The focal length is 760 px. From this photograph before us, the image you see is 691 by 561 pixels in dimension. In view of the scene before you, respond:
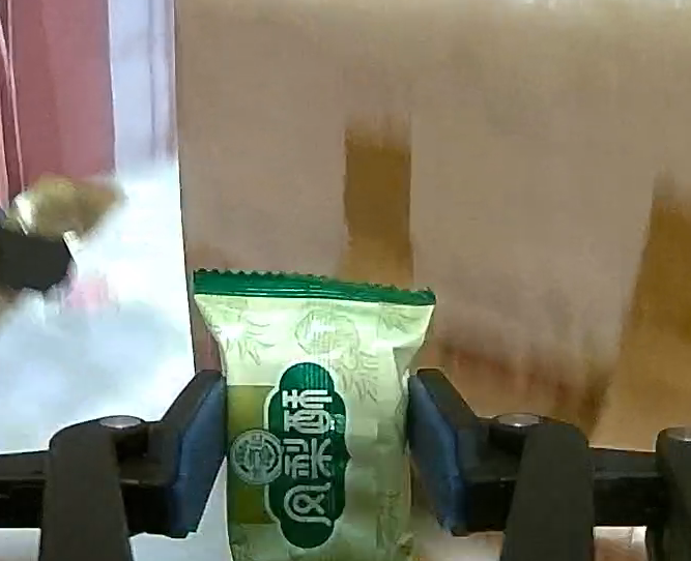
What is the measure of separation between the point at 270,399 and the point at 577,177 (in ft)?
0.42

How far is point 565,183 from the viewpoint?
0.22 m

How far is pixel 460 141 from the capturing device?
0.24m

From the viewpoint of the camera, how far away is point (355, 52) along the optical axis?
24.9 cm

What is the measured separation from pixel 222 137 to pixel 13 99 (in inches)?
16.85

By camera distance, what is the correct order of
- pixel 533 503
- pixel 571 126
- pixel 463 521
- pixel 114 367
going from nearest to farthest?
pixel 533 503 → pixel 463 521 → pixel 571 126 → pixel 114 367

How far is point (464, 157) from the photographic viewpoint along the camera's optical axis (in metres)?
0.24

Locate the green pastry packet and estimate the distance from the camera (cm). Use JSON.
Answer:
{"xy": [316, 424], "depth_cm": 12.9}

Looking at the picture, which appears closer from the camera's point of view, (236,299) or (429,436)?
(429,436)

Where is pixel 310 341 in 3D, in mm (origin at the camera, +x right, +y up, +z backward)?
(-6, -11, -136)

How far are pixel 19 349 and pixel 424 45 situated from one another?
32.3cm

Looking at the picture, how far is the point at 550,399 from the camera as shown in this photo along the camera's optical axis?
0.829 feet

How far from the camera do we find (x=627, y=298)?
0.725 ft

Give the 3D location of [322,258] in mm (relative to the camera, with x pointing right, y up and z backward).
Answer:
(-9, 9, -296)

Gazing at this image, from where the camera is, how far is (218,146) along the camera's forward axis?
12.43 inches

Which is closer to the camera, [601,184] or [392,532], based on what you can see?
[392,532]

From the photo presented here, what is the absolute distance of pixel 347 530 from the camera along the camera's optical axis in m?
0.12

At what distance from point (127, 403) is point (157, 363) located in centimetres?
4.0
